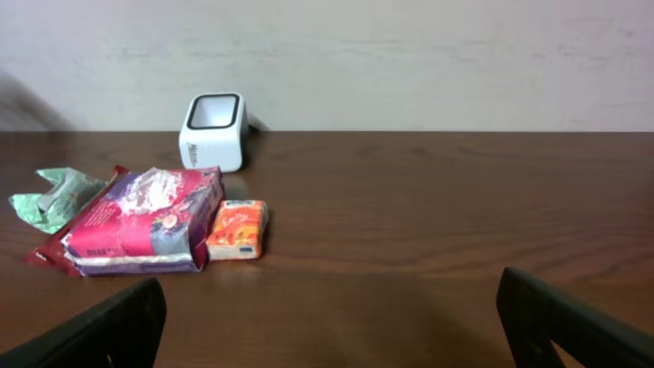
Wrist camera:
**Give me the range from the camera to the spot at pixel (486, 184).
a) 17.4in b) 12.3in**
a) 17.4in

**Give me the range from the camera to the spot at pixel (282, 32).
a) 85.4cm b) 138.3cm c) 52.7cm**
c) 52.7cm

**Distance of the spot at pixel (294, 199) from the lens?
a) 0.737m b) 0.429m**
b) 0.429m

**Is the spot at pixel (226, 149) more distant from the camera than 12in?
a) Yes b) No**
a) Yes

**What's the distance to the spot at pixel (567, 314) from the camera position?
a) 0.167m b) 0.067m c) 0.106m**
b) 0.067m

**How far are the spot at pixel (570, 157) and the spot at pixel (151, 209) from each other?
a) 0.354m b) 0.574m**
b) 0.574m

